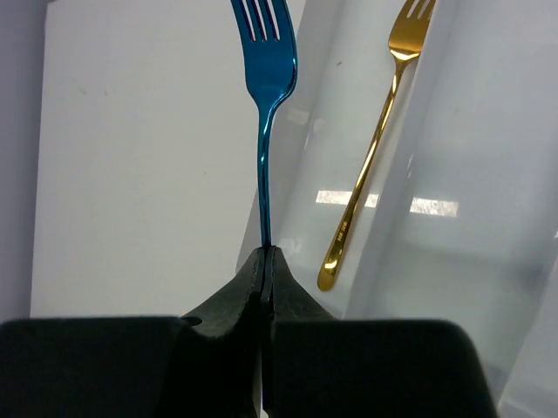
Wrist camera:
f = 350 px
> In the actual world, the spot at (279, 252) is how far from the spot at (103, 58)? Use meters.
The distance is about 0.412 m.
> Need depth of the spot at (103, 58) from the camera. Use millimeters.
Roughly 421 mm from the viewpoint.
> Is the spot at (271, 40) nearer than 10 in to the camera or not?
yep
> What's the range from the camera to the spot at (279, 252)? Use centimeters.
Around 14.0 cm.
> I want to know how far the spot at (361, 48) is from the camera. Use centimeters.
About 22.6 cm.
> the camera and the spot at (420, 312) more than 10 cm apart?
yep
